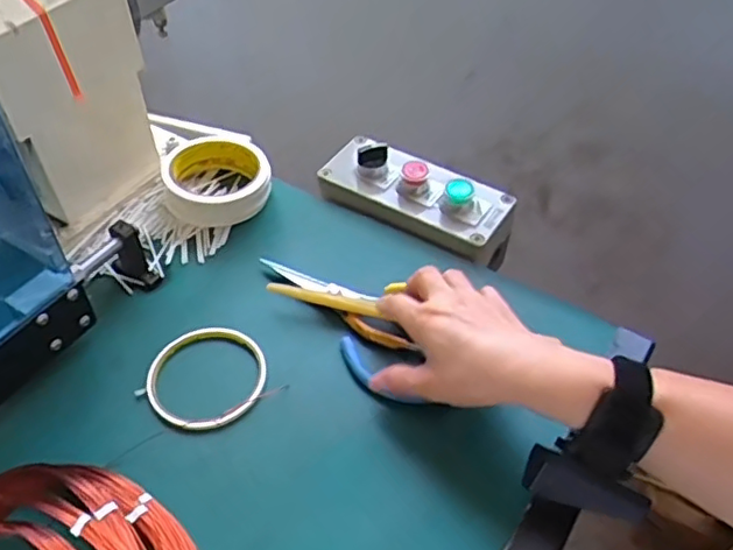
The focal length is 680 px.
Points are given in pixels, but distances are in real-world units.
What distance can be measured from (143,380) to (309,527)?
16.4 centimetres

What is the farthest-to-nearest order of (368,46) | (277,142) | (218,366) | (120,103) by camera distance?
(277,142), (368,46), (120,103), (218,366)

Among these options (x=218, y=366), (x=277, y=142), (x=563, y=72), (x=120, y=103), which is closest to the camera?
(x=218, y=366)

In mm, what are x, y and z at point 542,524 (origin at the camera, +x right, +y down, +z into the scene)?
(110, 156, 426)

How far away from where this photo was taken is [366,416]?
0.48 m

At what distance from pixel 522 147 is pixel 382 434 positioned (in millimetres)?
906

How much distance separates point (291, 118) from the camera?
1708 mm

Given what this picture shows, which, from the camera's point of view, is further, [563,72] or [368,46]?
[368,46]

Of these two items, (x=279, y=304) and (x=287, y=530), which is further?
(x=279, y=304)

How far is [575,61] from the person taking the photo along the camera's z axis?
101.5 centimetres

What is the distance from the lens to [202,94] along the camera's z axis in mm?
1773

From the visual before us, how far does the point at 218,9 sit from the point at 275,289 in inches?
50.08

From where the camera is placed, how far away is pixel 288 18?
152.6 centimetres

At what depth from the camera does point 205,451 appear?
1.534ft

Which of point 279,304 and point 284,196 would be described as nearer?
point 279,304

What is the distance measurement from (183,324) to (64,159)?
16.9 centimetres

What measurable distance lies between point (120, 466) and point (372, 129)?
1.24m

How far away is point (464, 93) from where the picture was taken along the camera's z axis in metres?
1.32

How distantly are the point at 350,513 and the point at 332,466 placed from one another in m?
0.03

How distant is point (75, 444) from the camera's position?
467mm

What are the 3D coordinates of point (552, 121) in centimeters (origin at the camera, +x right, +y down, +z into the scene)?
(33.4, -27.5, 122.6)

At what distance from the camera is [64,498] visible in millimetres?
422

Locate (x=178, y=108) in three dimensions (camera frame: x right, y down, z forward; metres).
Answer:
(-0.497, -0.440, 1.815)
